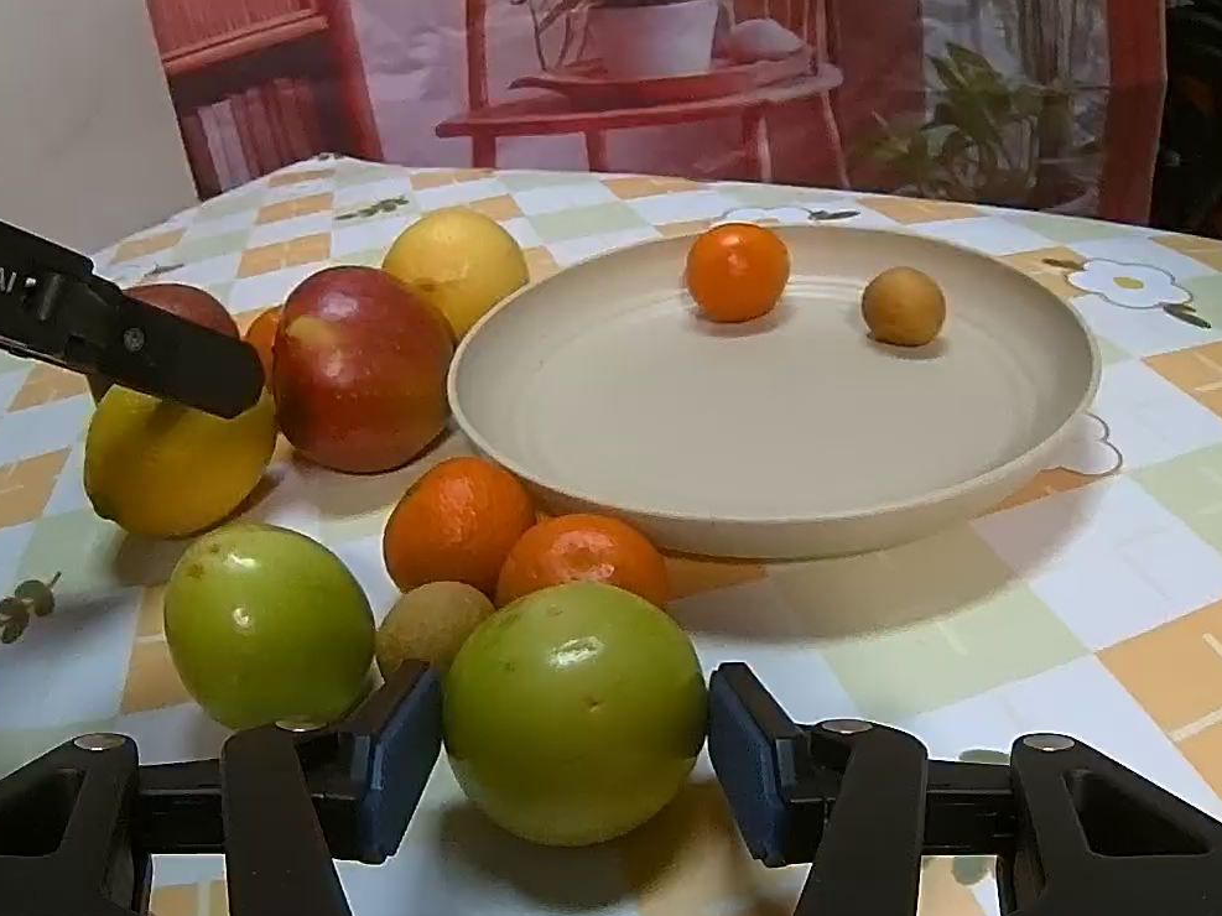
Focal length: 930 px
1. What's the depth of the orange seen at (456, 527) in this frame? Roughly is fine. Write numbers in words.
Two hundred eight millimetres
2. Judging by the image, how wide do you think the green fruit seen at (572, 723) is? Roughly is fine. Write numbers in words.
Forty millimetres
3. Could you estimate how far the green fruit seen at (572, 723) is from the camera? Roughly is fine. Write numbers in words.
One hundred twenty-six millimetres
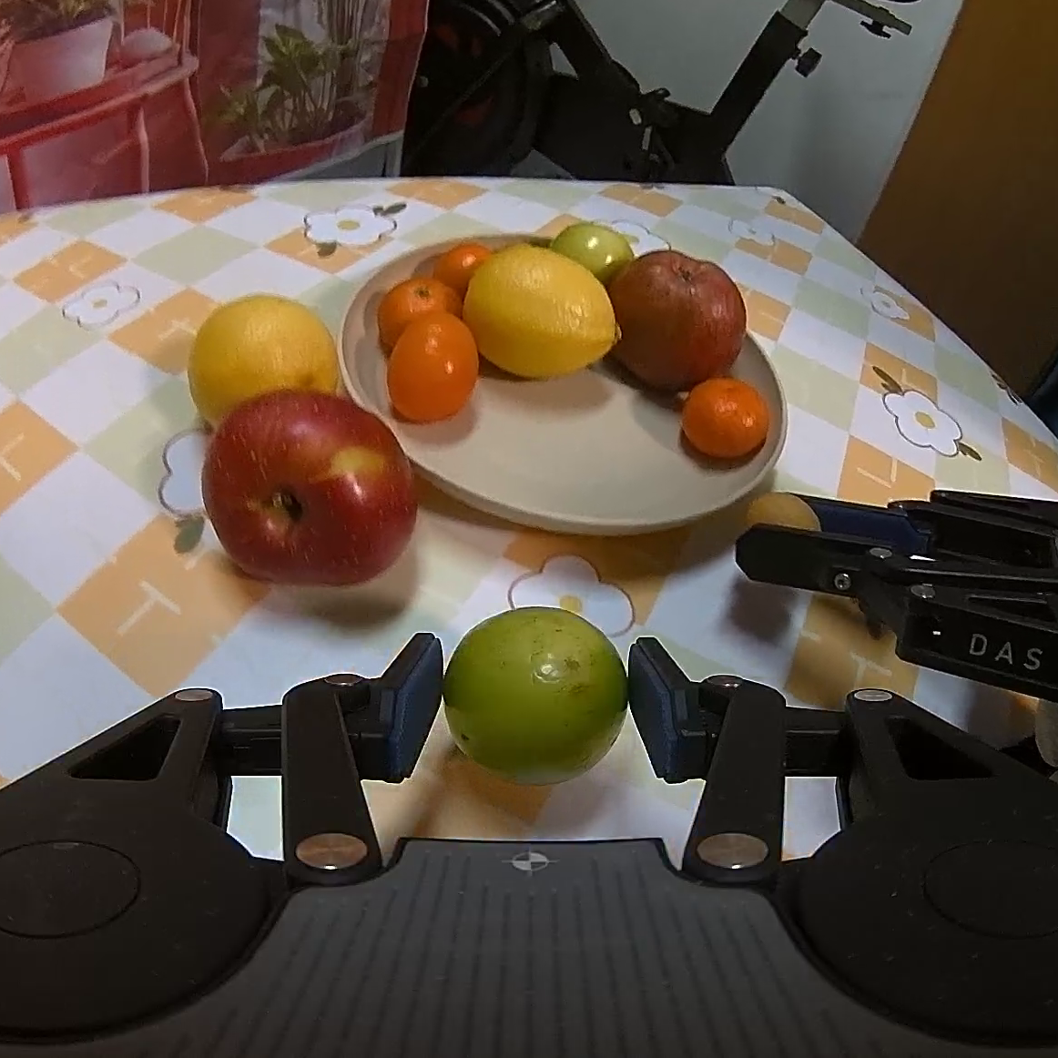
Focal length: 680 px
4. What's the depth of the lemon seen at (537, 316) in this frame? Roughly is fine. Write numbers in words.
Two hundred sixty-three millimetres
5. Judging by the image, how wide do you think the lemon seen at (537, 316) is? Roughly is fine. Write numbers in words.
Fifty-six millimetres
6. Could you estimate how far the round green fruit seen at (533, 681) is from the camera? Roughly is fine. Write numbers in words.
One hundred thirty-four millimetres
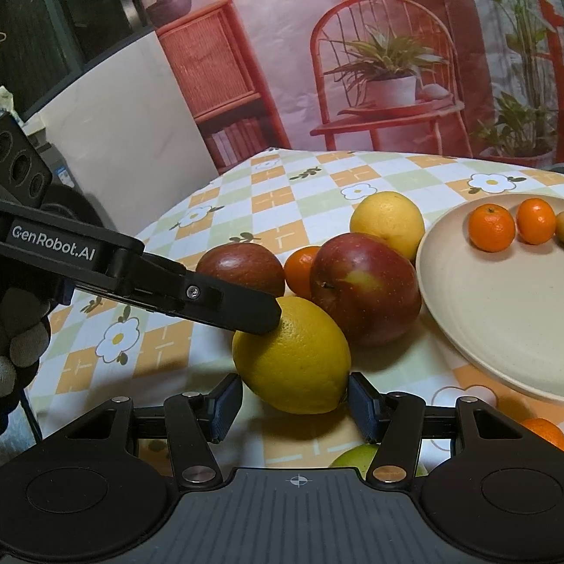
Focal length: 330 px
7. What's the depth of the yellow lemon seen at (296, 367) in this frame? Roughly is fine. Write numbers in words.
One hundred twenty-nine millimetres
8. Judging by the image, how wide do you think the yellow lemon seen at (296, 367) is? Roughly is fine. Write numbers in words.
Forty-seven millimetres
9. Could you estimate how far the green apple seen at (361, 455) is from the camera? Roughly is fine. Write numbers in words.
Ninety-nine millimetres
